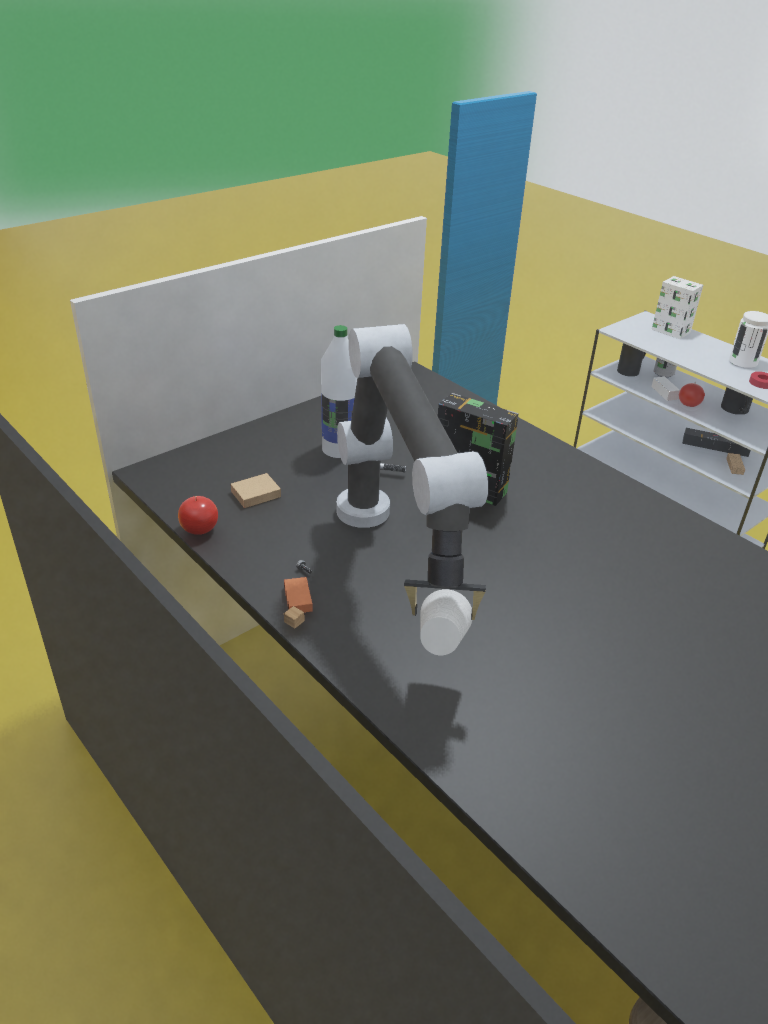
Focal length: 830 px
The cup @ x=444, y=621 from the box @ x=482, y=437, distance? Give it in meters. Answer in JSON.
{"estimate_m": 0.59}

The bottle @ x=336, y=390 from the point at x=209, y=620, distance? Give it in meters. Answer in JSON.
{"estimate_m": 0.85}

The point at x=297, y=606 from the point at x=303, y=568, distance? Give it in meters. Answer in JSON.
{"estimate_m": 0.12}

The point at x=207, y=503 from the point at x=276, y=431, distance? Give it in meters. Answer in JSON.
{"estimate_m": 0.42}

The point at x=223, y=453 from the point at x=244, y=501, distance? Give it in meters. Answer in JSON.
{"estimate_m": 0.23}

From where the camera sits, does the cup @ x=444, y=621 lie nearer than the point at x=223, y=453? Answer in JSON.
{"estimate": true}

How far away does the point at x=209, y=620 sit from the point where this was shot? Give it in meters. Answer in JSON.
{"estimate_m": 2.36}

How far off is the bottle @ x=336, y=390 from whoever took this picture? Give it in meters. Answer in JSON.
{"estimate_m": 1.87}

